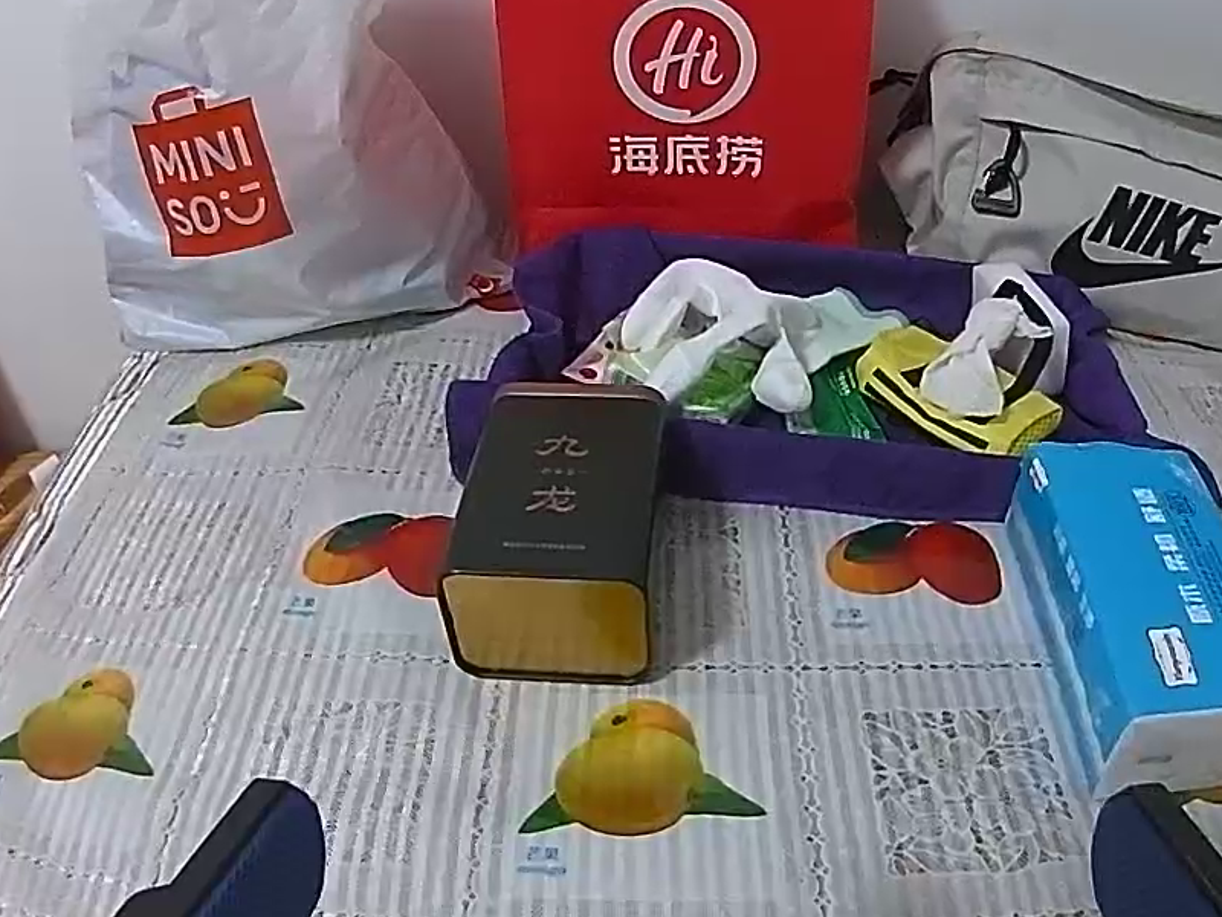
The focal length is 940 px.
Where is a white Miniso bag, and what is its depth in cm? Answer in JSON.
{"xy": [235, 106], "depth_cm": 41.9}
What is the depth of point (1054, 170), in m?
0.558
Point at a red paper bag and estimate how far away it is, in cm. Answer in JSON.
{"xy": [686, 60], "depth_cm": 51.5}
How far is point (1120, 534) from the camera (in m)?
0.367
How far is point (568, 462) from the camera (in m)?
0.380
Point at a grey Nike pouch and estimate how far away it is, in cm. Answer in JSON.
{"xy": [1120, 196], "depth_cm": 55.0}
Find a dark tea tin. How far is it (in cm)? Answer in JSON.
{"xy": [558, 532], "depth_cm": 35.0}
